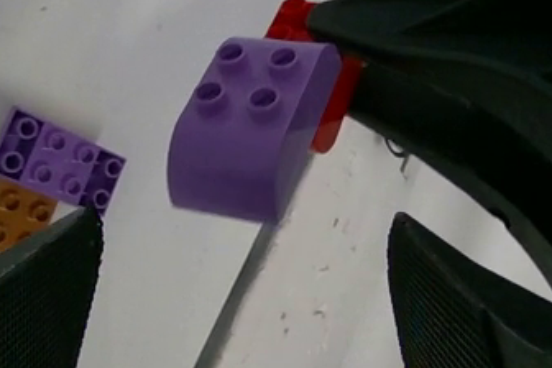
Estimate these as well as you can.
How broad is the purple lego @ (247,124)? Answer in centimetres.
3.5 cm

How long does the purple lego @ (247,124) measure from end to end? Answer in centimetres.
5.1 cm

